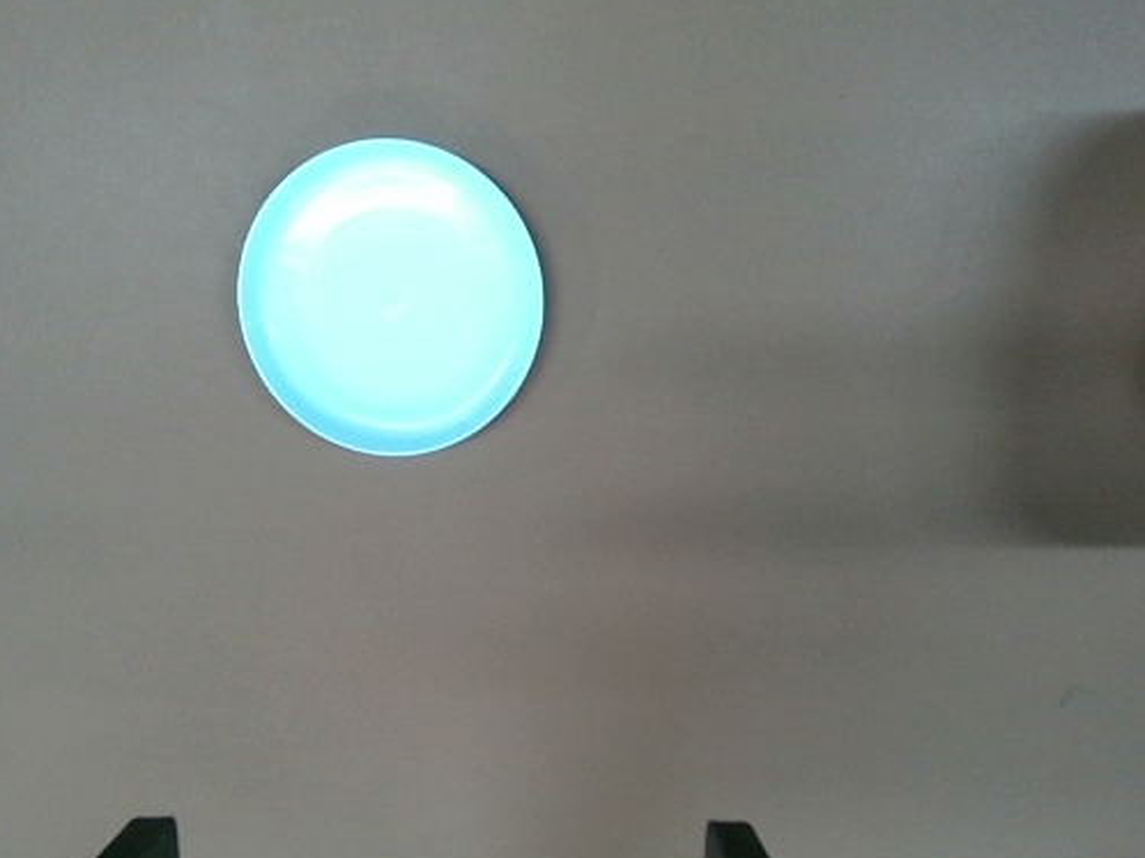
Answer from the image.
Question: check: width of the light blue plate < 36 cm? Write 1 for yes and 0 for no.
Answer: 1

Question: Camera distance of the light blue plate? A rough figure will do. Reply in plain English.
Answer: The light blue plate appears at a camera distance of 54 cm.

